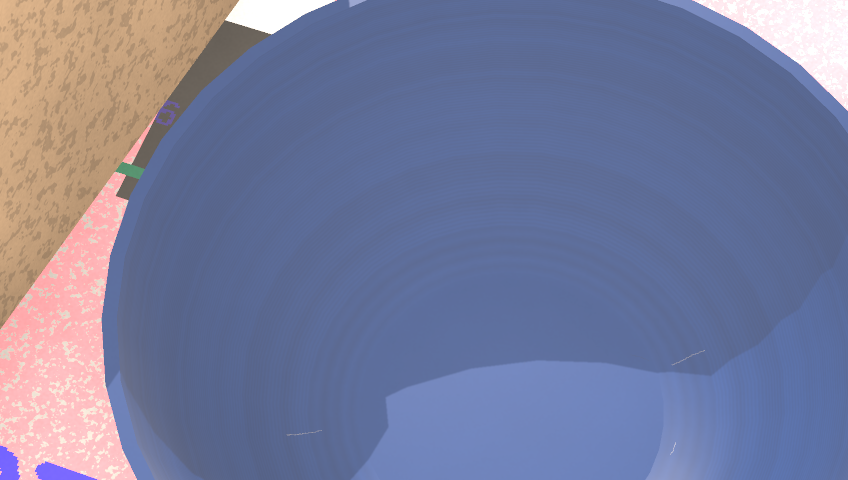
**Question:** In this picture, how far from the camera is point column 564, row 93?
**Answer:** approx. 46.1 cm

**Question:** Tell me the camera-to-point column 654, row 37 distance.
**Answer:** approx. 44.8 cm

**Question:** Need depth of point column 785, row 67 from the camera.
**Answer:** approx. 43.2 cm

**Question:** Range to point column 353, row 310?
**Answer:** approx. 46.1 cm

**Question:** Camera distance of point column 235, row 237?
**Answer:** approx. 44.6 cm

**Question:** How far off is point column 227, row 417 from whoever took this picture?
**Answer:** approx. 43.3 cm

